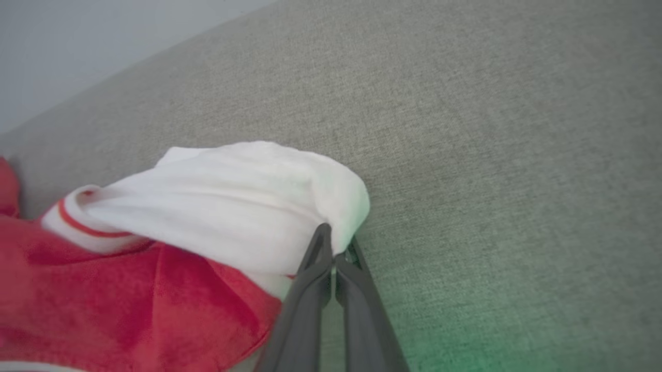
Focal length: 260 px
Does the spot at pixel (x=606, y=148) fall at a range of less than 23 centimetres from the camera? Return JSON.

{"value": true}

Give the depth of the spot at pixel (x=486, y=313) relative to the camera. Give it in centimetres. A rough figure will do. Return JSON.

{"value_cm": 9}

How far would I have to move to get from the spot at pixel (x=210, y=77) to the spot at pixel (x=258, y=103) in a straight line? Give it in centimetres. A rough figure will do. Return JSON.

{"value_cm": 6}

